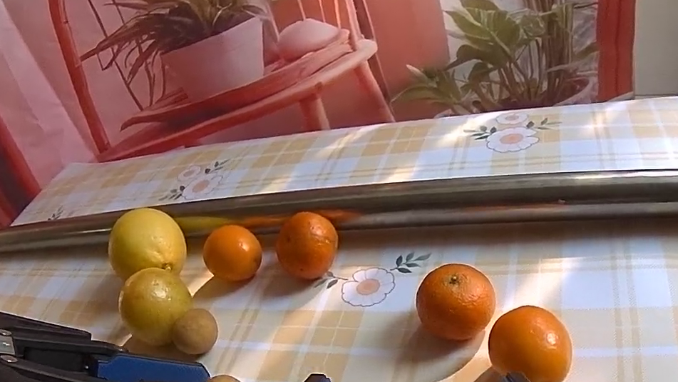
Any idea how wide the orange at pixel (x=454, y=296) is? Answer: about 38 millimetres
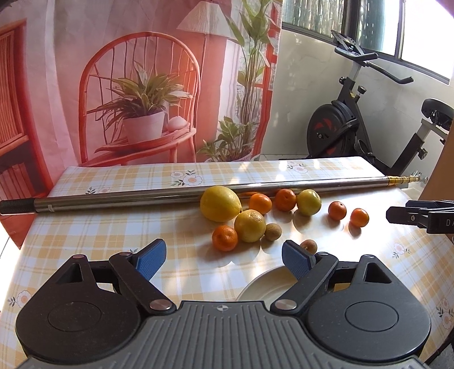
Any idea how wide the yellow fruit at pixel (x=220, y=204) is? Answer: about 58 millimetres
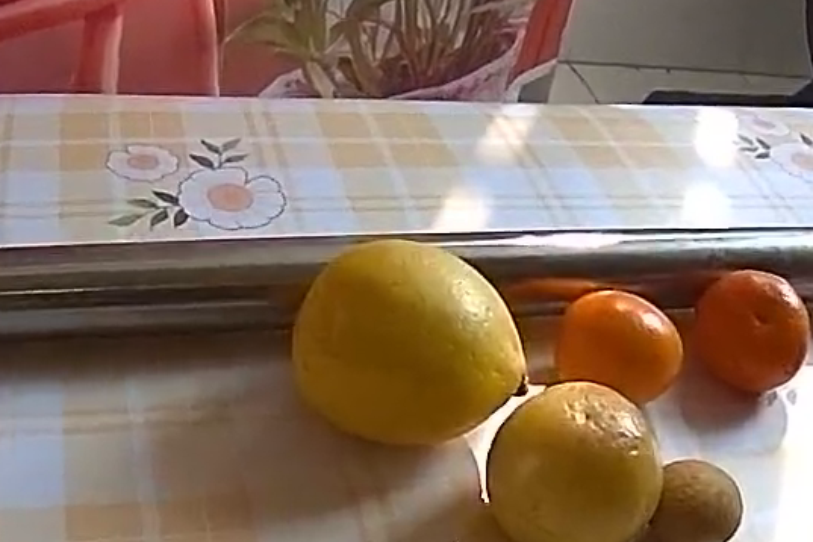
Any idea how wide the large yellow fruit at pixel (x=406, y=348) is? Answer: about 58 millimetres
